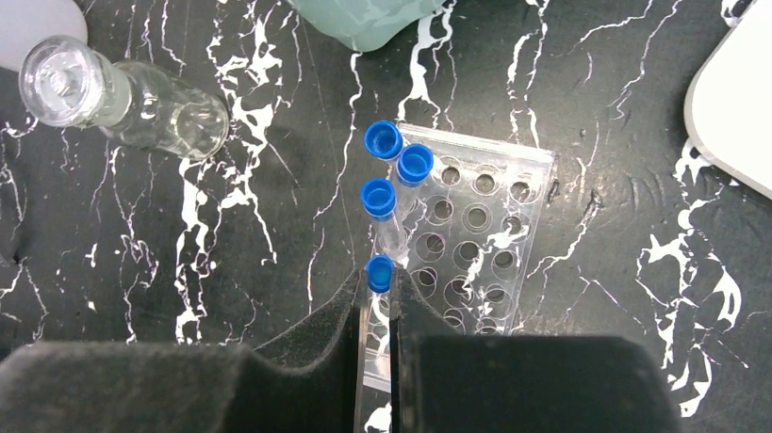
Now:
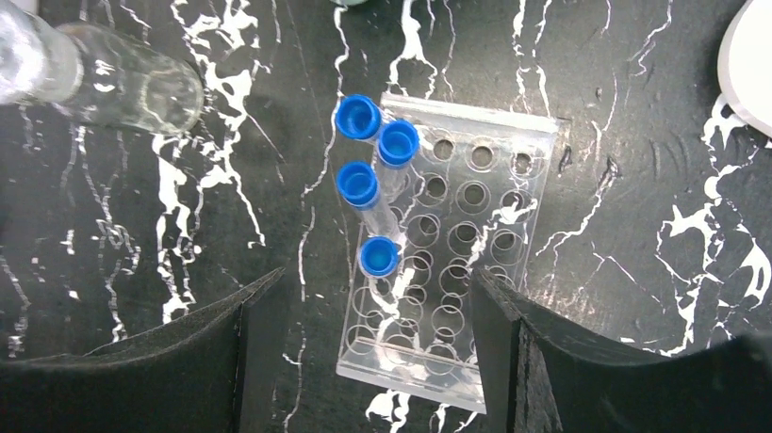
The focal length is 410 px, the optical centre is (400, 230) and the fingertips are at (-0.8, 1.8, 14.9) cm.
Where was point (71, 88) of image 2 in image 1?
[122, 115]
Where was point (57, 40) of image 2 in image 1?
[115, 75]
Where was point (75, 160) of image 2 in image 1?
[106, 180]
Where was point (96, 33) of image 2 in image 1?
[144, 69]
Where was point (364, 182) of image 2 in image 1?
[383, 196]
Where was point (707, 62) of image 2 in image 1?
[676, 110]
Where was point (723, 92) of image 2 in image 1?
[690, 137]
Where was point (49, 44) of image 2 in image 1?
[109, 78]
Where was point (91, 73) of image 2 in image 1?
[139, 103]
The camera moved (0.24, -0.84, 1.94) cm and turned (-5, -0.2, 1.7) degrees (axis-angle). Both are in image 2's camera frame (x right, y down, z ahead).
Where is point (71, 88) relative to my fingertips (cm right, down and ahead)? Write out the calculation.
In image 1: (122, 115)
Lens distortion: small
With the camera's turn undone = (122, 115) rotated by (5, 0.2, -1.7) degrees = (112, 84)
Shift in x = 112 − 71 = 41 px
Pixels from centre = 112 − 400 = -288 px
Depth = (focal length × move right − pixels from centre × move ahead) ÷ shift = (410 × 0.24 − (-288) × 1.94) ÷ 41 = (98.4 − (-558.72)) ÷ 41 = 657.12 ÷ 41 = 16.0 cm
Right of the camera ≈ -13.0 cm
Down from the camera ≈ -5.6 cm
Offset = (right, down, depth) − fingertips = (-13.0, -5.6, 16.0) − (-0.8, 1.8, 14.9) = (-12.2, -7.4, 1.1) cm
Between the fingers? no
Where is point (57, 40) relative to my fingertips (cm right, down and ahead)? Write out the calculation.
In image 1: (115, 75)
Lens distortion: small
With the camera's turn undone = (115, 75) rotated by (5, 0.2, -1.7) degrees = (101, 42)
Shift in x = 101 − 57 = 44 px
Pixels from centre = 101 − 400 = -299 px
Depth = (focal length × move right − pixels from centre × move ahead) ÷ shift = (410 × 0.24 − (-299) × 1.94) ÷ 44 = (98.4 − (-580.06)) ÷ 44 = 678.46 ÷ 44 = 15.4 cm
Right of the camera ≈ -13.1 cm
Down from the camera ≈ -7.2 cm
Offset = (right, down, depth) − fingertips = (-13.1, -7.2, 15.4) − (-0.8, 1.8, 14.9) = (-12.3, -9.0, 0.5) cm
Between the fingers? no
